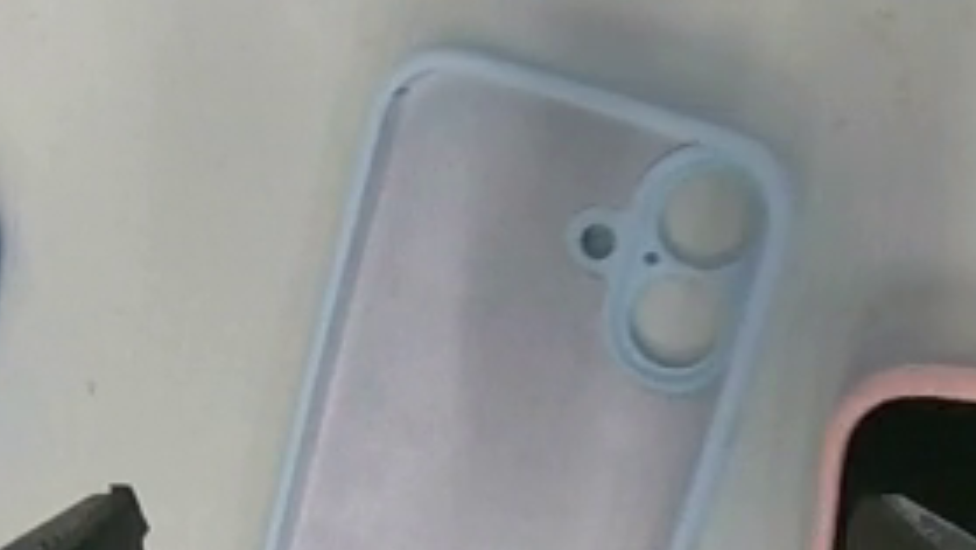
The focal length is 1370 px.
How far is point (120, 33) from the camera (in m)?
0.27
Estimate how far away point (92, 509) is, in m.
0.14
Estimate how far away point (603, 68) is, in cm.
23.3
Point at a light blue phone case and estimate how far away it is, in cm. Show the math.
Location: (508, 478)
Edges: (294, 433), (687, 546)
Span in the image = √((687 − 294)² + (546 − 433)²) = 409 px
Physical span ≈ 7.9 cm
Depth = focal length × physical span ÷ span in the image = 1370 × 7.9 ÷ 409 = 26.5 cm
